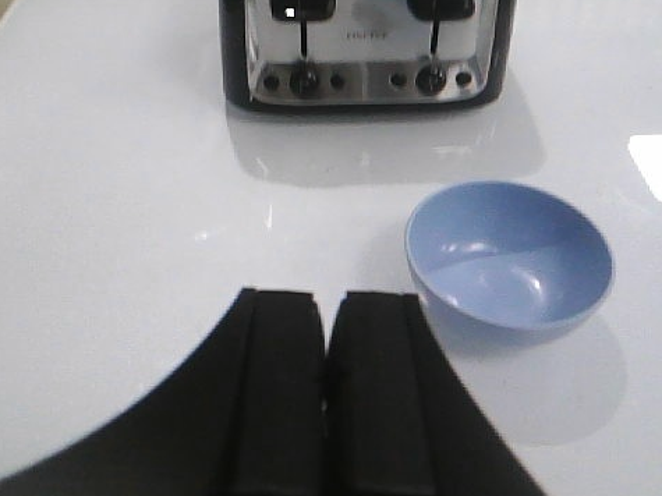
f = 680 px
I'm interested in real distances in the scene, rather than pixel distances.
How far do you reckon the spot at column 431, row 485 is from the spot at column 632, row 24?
82.9 cm.
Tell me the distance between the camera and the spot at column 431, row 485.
7.4 cm.
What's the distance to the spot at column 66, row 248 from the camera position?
52.9 cm.
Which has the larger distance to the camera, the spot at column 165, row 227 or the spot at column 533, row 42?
The spot at column 533, row 42.
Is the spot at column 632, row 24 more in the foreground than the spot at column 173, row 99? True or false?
False.
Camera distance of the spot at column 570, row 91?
68.1 cm.
